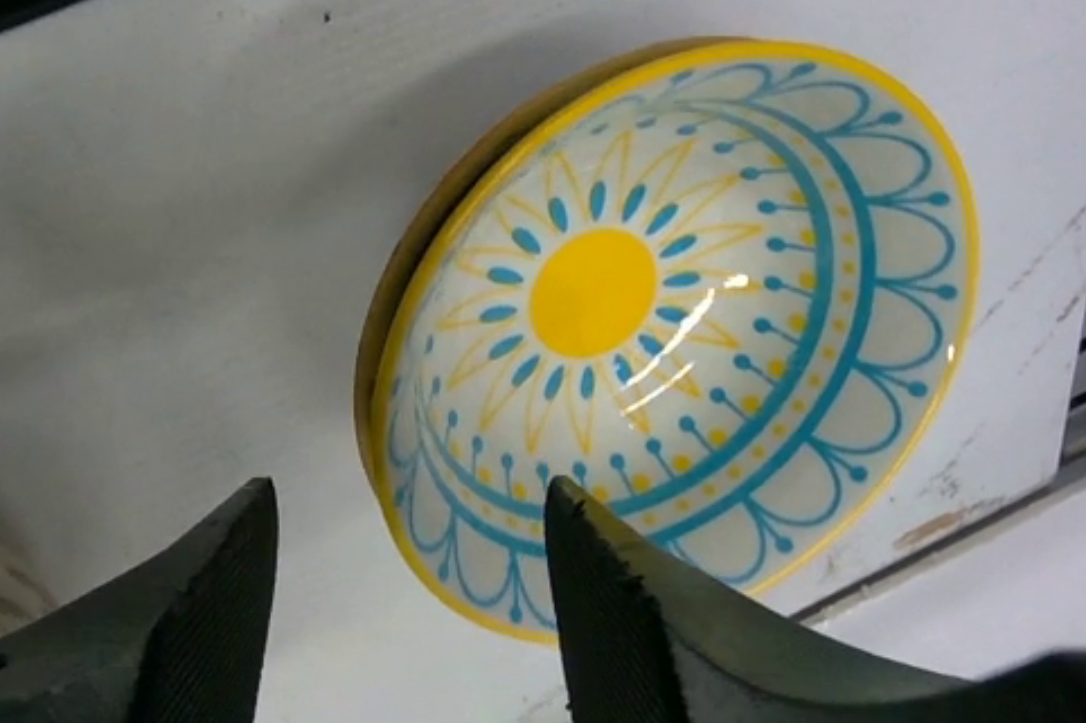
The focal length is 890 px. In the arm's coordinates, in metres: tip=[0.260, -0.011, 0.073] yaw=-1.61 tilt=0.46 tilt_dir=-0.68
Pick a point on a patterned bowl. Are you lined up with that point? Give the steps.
Patterned bowl: pixel (674, 327)
Going straight down, the gripper lands at: (402, 458)
Offset right in the picture ≈ 0.076 m
Offset up in the picture ≈ -0.003 m
Picture right, in the arm's axes = (cos(yaw), sin(yaw)) = (cos(-1.61), sin(-1.61)) = (-0.039, -0.999)
Picture up, in the arm's axes = (-sin(yaw), cos(yaw)) = (0.999, -0.039)
Move = offset right × picture right + offset up × picture up = 0.076 × (-0.039, -0.999) + (-0.003) × (0.999, -0.039) = (-0.006, -0.076) m
New position = tip + move = (0.260, -0.011) + (-0.006, -0.076) = (0.254, -0.087) m
Length of the move = √((-0.006)² + (-0.076)²) = 0.076 m
Lined up (within 0.02 m)? 0.076 ≥ 0.02, so no
